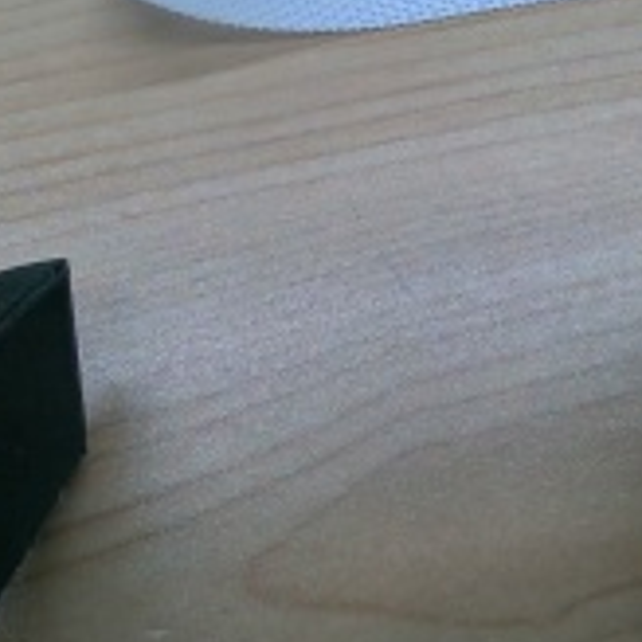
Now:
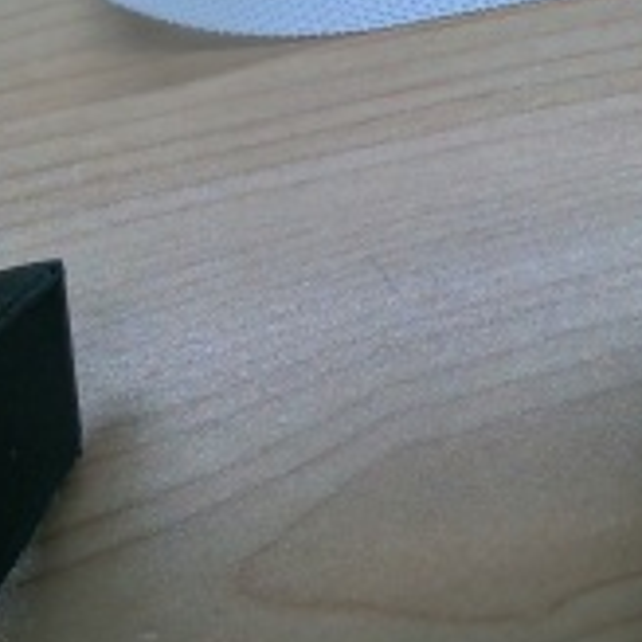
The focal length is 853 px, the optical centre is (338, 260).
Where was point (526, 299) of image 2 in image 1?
[539, 301]
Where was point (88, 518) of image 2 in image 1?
[94, 514]
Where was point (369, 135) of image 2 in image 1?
[384, 132]
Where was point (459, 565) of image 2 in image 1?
[469, 568]
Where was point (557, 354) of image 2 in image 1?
[570, 357]
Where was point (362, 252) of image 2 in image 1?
[374, 251]
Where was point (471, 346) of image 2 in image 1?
[484, 348]
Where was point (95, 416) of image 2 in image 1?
[103, 412]
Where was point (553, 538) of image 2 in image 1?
[564, 543]
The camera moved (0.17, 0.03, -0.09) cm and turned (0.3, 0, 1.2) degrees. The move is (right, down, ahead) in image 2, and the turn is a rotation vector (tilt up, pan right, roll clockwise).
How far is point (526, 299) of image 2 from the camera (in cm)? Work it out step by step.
Match in image 1: (539, 301)
Lens distortion: small
Corrected for the turn = (539, 301) rotated by (-0.3, 0, -1.2) degrees = (540, 301)
Disparity in x = 540 − 526 = 14 px
Pixels from centre = 540 − 338 = 202 px
Depth = (focal length × move right − pixels from centre × move ahead) ÷ disparity = (853 × 0.17 − 202 × (-0.09)) ÷ 14 = (145.01 − (-18.18)) ÷ 14 = 163.19 ÷ 14 = 11.7 cm
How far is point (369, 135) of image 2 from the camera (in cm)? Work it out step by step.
Match in image 1: (384, 132)
Lens distortion: small
Corrected for the turn = (384, 132) rotated by (-0.3, 0, -1.2) degrees = (381, 136)
Disparity in x = 381 − 369 = 12 px
Pixels from centre = 381 − 338 = 43 px
Depth = (focal length × move right − pixels from centre × move ahead) ÷ disparity = (853 × 0.17 − 43 × (-0.09)) ÷ 12 = (145.01 − (-3.87)) ÷ 12 = 148.88 ÷ 12 = 12.4 cm
